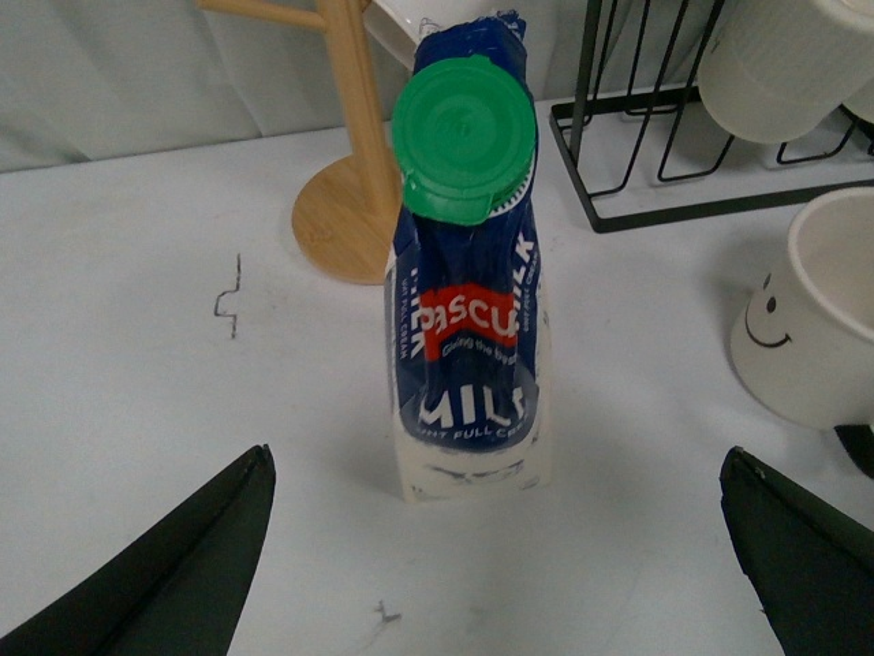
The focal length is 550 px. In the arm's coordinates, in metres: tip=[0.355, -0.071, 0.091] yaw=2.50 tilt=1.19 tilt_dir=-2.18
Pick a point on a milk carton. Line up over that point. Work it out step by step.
Milk carton: at (470, 316)
Spot straight below the gripper: (475, 627)
Gap right in the image ≈ -0.001 m
Gap up in the image ≈ 0.039 m
Image right, in the arm's axes = (cos(yaw), sin(yaw)) = (cos(2.50), sin(2.50)) = (-0.801, 0.598)
Image up, in the arm's axes = (-sin(yaw), cos(yaw)) = (-0.598, -0.801)
Move = gap right * image right + gap up * image up = -0.001 * (-0.801, 0.598) + 0.039 * (-0.598, -0.801) = (-0.023, -0.032) m
Target = tip + move = (0.355, -0.071) + (-0.023, -0.032) = (0.332, -0.103) m
Length of the move = sqrt((-0.023)^2 + (-0.032)^2) = 0.039 m
Already lined up (within 0.02 m)? 0.039 >= 0.02, so no
